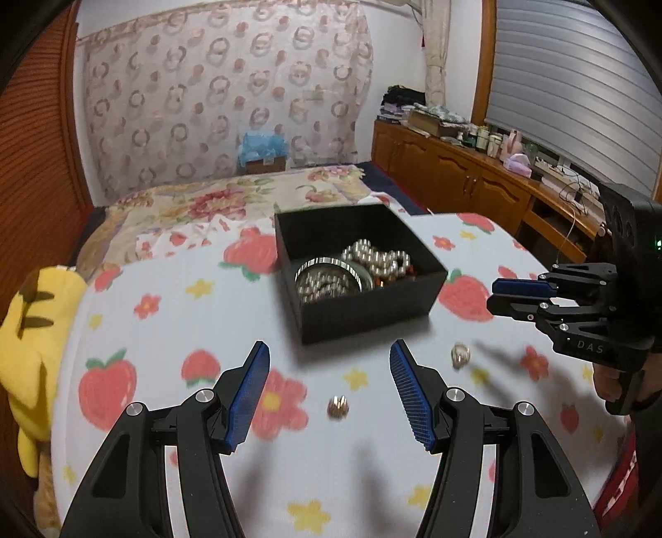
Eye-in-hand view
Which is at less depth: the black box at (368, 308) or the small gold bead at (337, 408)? Between the black box at (368, 308) and the small gold bead at (337, 408), the one more in the foreground is the small gold bead.
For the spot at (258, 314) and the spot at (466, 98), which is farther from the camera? For the spot at (258, 314) versus the spot at (466, 98), the deeper object is the spot at (466, 98).
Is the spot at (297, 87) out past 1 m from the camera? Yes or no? Yes
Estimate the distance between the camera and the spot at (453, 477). The estimated depth of the spot at (453, 477) from the camera is 0.042 m.
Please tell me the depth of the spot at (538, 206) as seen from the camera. Judging by eye, the spot at (538, 206) is 0.921 m from the camera.
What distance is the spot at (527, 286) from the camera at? The distance from the camera to the spot at (527, 286) is 0.166 m.
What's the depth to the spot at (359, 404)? The spot at (359, 404) is at a depth of 0.170 m.
